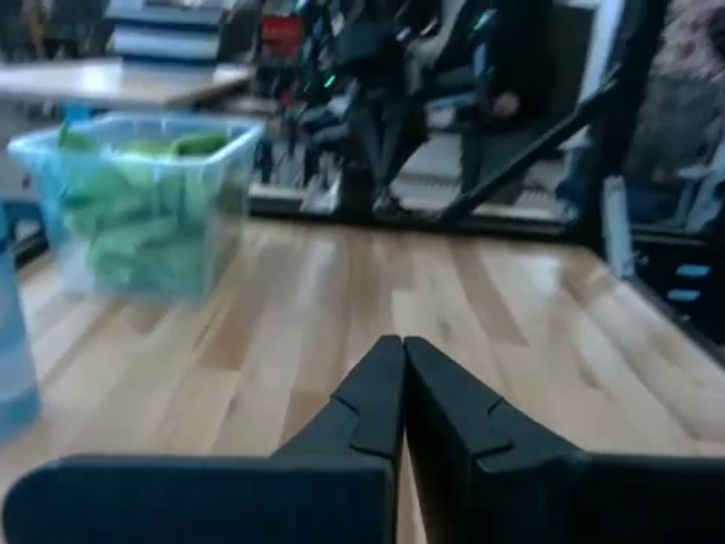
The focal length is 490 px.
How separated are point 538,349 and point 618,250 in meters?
0.300

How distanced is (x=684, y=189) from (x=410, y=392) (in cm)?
313.5

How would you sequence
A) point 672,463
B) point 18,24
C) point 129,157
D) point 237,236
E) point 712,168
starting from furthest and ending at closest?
point 18,24, point 712,168, point 237,236, point 129,157, point 672,463

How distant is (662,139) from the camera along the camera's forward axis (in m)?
2.870

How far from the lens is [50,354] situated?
40.1 centimetres

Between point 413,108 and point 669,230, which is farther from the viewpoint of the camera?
point 669,230

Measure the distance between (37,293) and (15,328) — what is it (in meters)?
0.214

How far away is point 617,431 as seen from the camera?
37.5cm

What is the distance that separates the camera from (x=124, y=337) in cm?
43.1

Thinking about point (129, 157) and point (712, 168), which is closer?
point (129, 157)

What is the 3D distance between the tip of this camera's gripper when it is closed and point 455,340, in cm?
37.9

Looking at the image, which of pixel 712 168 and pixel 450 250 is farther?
pixel 712 168

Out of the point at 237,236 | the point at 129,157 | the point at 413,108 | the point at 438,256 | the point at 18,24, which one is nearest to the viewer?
the point at 129,157

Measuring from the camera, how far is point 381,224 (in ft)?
2.482

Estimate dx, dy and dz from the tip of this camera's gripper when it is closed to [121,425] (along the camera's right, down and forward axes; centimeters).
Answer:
(-17.7, 8.6, 22.6)

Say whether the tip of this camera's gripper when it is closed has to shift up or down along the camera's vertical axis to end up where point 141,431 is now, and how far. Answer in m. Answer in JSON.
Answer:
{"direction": "down", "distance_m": 0.089}

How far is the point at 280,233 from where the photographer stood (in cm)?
70.3

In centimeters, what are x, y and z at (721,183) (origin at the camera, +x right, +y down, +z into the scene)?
(55.8, -13.7, 75.4)

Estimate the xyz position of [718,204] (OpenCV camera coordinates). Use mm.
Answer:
(570, -108, 777)

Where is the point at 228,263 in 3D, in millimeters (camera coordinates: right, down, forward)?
(-161, -10, 588)

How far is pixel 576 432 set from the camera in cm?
36.9

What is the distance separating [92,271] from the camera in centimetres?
49.3

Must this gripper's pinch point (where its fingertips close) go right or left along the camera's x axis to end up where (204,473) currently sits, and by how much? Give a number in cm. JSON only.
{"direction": "left", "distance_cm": 2.1}

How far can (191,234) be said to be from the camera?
1.573 feet

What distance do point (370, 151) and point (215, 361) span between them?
0.241 metres

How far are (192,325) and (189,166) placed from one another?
14.6 cm

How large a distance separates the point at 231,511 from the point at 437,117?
1.608 ft
